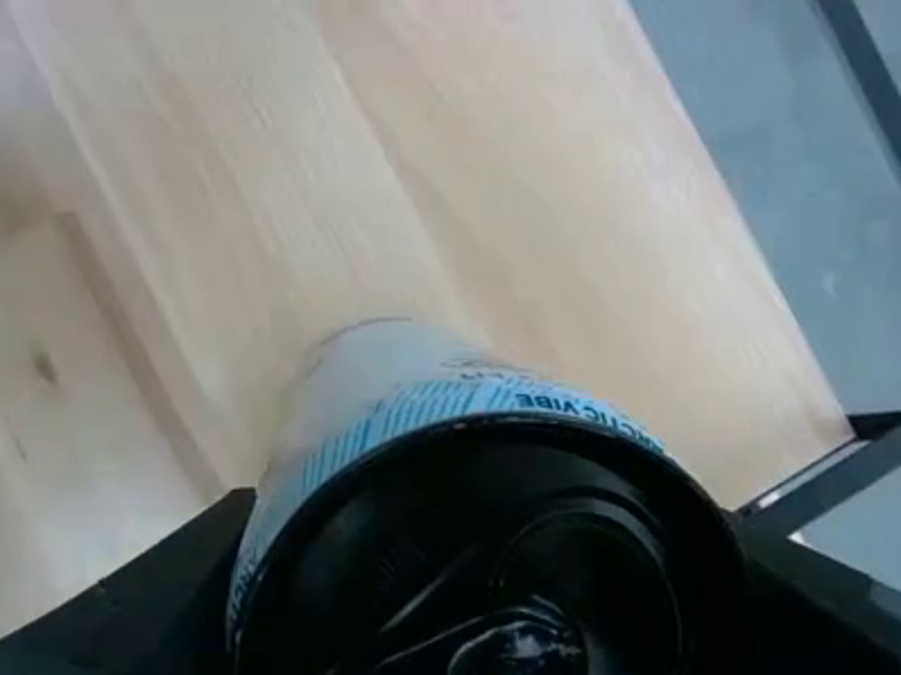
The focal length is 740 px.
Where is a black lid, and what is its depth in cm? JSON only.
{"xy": [494, 644], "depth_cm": 7.2}
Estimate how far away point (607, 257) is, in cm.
25.6
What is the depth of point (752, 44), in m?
1.396
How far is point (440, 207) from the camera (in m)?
0.249
